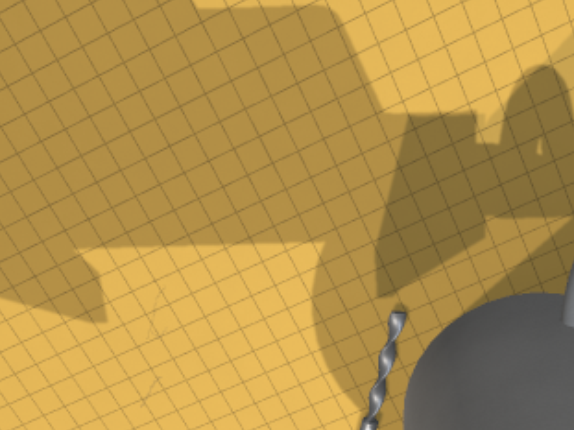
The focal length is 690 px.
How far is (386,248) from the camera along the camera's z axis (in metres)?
0.215

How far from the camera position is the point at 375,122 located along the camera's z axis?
8.20 inches

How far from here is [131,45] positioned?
21.5cm

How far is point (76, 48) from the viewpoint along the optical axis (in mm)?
218

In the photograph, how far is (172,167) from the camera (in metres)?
0.220

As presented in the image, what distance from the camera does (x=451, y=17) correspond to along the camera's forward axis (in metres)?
0.199

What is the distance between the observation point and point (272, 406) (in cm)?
23.1
